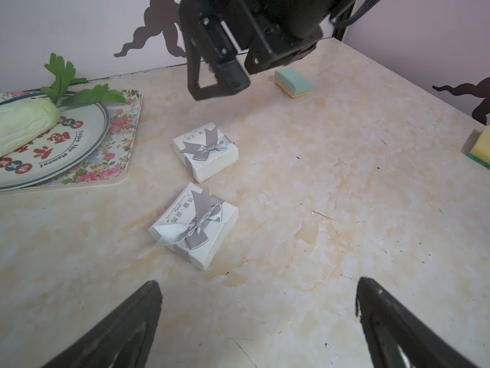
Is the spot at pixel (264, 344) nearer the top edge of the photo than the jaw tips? No.
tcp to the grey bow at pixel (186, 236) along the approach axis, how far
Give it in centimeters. 11.0 cm.
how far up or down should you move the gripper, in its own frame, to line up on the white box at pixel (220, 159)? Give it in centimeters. Down by 3.0 cm.
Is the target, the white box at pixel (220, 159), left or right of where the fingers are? Left.
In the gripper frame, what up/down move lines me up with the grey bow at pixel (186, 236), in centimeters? Down by 6.9 cm.
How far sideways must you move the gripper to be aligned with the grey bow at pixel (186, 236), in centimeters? Left by 7.7 cm.
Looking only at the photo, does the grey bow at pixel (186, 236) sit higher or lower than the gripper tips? Higher.
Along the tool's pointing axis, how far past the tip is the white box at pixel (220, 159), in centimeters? 22.4 cm.
